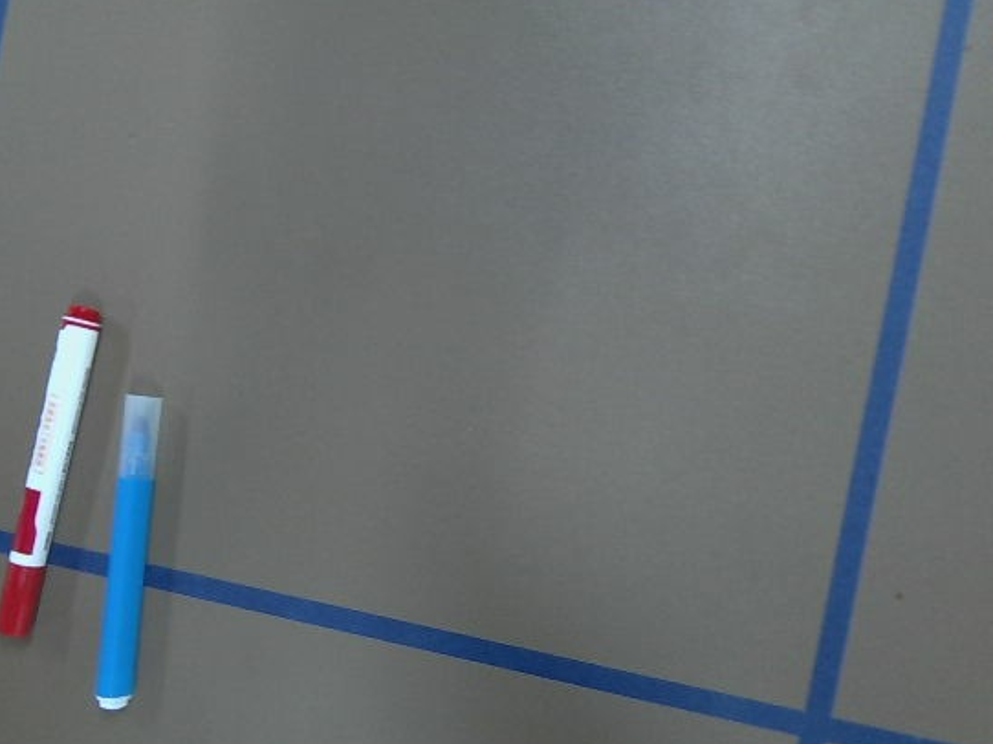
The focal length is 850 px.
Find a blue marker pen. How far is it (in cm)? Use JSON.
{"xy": [143, 411], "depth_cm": 36.3}
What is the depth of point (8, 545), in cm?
37.0
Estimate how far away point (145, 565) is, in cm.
36.2
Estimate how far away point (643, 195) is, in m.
0.34
